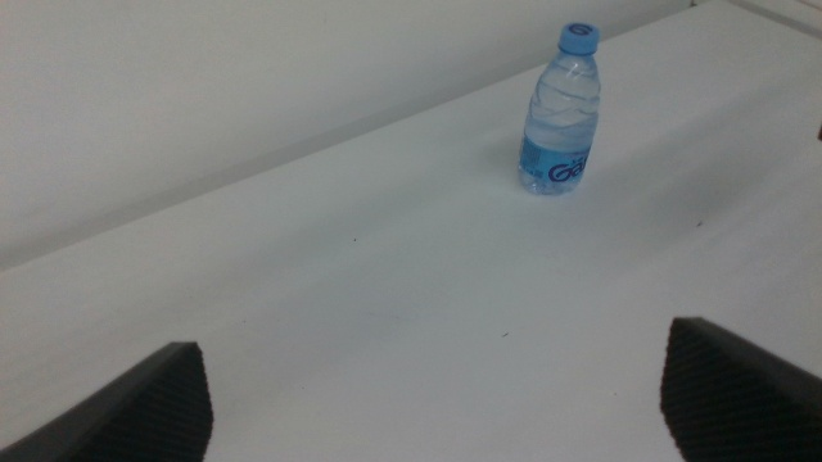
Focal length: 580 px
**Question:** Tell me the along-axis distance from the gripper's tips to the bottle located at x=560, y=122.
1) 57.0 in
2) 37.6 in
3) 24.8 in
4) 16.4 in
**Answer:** 4

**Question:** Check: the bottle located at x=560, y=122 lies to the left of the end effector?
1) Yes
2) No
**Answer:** 2

